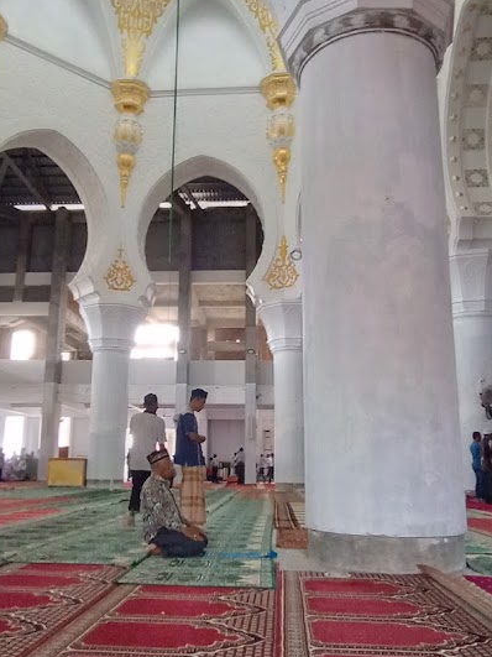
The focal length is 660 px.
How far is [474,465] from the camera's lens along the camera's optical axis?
873cm

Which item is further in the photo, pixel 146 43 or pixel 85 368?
pixel 85 368

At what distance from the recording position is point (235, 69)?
11572 millimetres

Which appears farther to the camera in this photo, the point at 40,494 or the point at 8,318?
the point at 8,318

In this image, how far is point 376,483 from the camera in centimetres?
308

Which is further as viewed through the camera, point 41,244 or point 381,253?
point 41,244

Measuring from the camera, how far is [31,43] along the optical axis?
402 inches

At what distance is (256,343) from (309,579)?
15.2 metres

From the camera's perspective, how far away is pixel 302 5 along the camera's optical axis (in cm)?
368

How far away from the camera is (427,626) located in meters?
2.12

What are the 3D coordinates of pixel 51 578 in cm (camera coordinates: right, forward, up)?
(-84, 279, -107)

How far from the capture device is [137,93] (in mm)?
11085

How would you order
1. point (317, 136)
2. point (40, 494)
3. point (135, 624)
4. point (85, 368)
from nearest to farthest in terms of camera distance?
1. point (135, 624)
2. point (317, 136)
3. point (40, 494)
4. point (85, 368)

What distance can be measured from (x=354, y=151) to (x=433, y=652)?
2.37 meters

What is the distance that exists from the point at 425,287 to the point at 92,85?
9.31 m

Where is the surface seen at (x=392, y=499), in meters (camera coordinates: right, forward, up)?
(0.67, 3.07, -0.79)

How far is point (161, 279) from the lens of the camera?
1829 centimetres

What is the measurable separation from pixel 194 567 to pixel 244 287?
15.7m

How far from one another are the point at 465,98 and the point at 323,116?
18.7 feet

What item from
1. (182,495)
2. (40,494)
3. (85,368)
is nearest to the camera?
(182,495)

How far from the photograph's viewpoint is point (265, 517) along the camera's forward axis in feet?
19.9

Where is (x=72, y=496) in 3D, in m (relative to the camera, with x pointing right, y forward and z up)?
(-2.47, 9.18, -2.37)

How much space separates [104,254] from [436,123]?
775 cm
